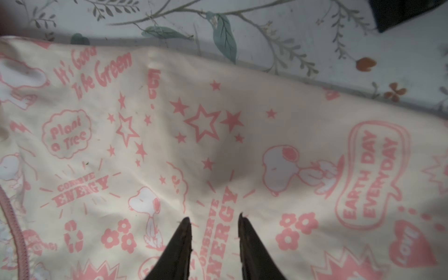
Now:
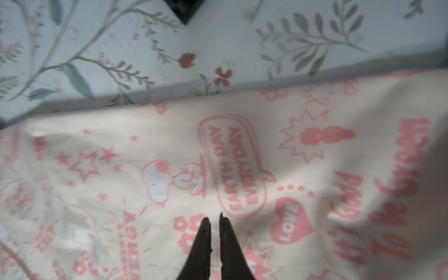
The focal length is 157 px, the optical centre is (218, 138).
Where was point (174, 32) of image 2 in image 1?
[364, 34]
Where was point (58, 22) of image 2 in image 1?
out of view
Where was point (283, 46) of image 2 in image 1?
out of view
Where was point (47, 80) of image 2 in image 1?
[181, 22]
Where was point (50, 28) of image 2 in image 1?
out of view
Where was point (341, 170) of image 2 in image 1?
out of view
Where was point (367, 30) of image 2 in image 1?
out of view
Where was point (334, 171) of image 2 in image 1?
out of view
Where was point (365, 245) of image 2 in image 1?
out of view
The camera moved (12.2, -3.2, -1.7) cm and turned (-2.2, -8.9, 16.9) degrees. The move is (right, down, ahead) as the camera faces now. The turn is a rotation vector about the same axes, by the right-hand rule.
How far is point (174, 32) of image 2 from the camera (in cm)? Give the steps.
Same point in image 1: (364, 34)
Lens distortion: small, but non-square pixels can throw off triangulation
Depth by eye ≈ 10.8 cm
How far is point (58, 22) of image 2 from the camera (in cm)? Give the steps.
Same point in image 1: out of view, so can't triangulate
Depth by eye ≈ 12.9 cm
